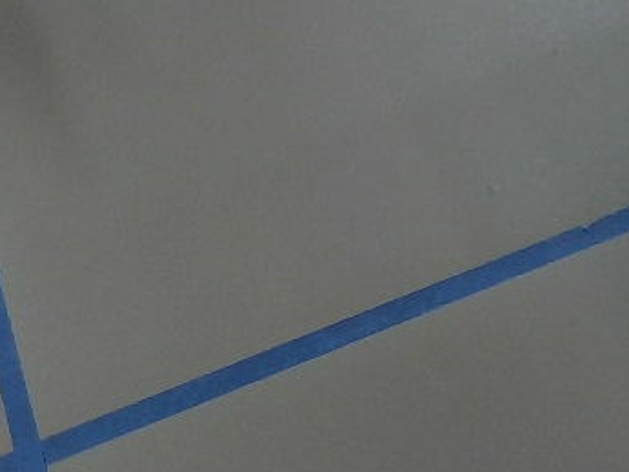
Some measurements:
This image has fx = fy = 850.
1. I want to know how far the surface at (425, 434) is from the camera. (in cm) Digits only.
32.2
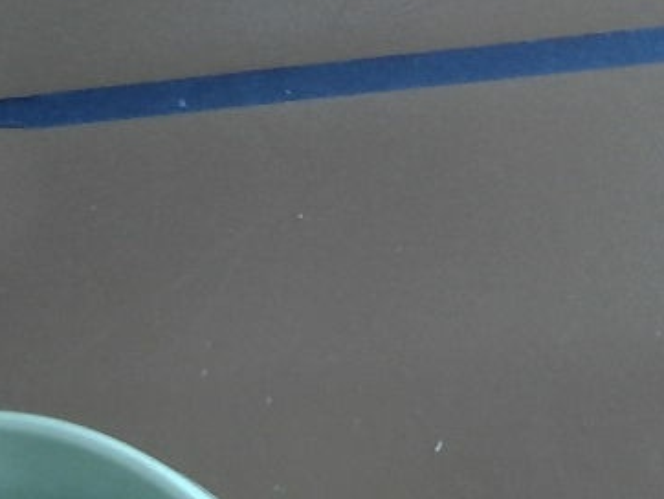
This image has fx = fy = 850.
2. I want to know how far the surface at (296, 77) is from the camera. (in cm) Digits only.
24.4
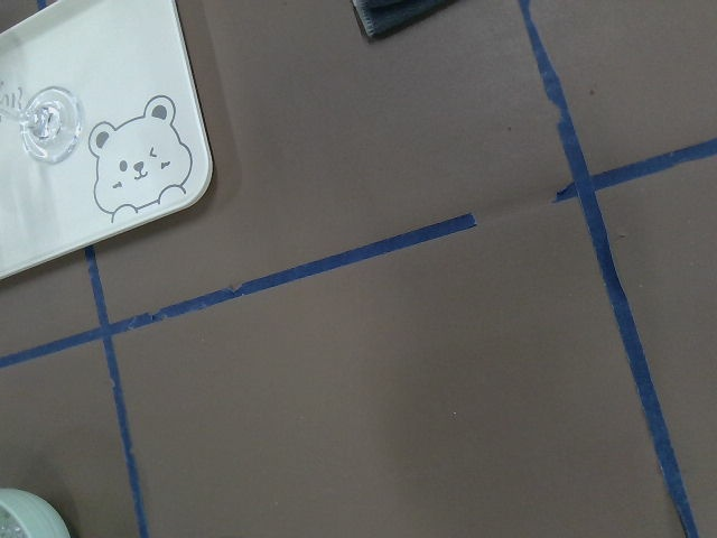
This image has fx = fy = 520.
3. I want to know how far the surface at (247, 181) is from the camera. (in cm) Digits only.
41.3
